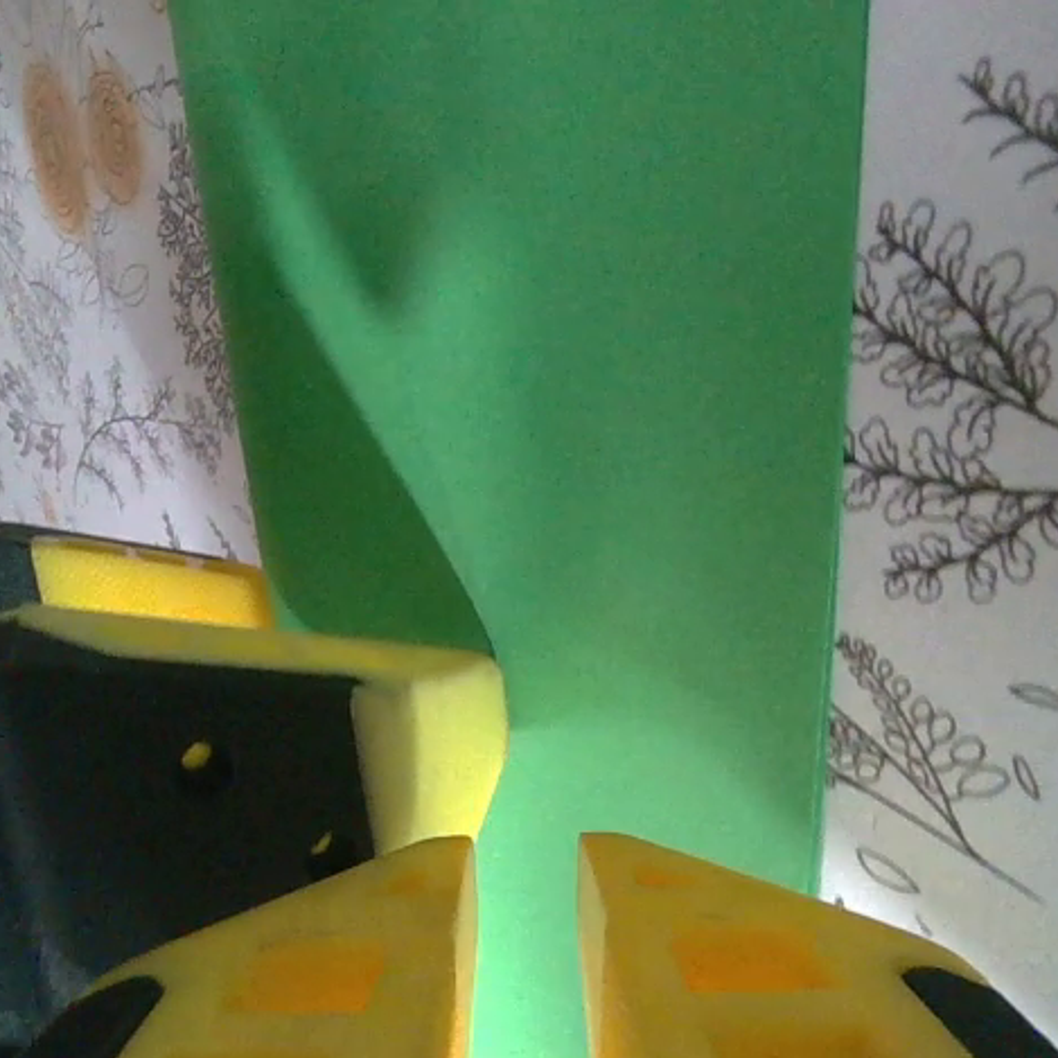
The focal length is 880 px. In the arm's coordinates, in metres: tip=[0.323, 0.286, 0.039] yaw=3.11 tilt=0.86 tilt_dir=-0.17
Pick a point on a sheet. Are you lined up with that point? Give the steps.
Sheet: pixel (671, 339)
Where the gripper would land, going straight down: (682, 780)
Error right in the image ≈ -0.004 m
Error up in the image ≈ 0.053 m
Image right, in the arm's axes = (cos(yaw), sin(yaw)) = (cos(3.11), sin(3.11)) = (-1.000, 0.032)
Image up, in the arm's axes = (-sin(yaw), cos(yaw)) = (-0.032, -1.000)
Move = error right · image right + error up · image up = -0.004 · (-1.000, 0.032) + 0.053 · (-0.032, -1.000) = (0.002, -0.053) m
New position = tip + move = (0.323, 0.286) + (0.002, -0.053) = (0.325, 0.233) m
Distance to move = √(0.002² + (-0.053)²) = 0.053 m
Lined up (within 0.02 m)? 0.053 ≥ 0.02, so no
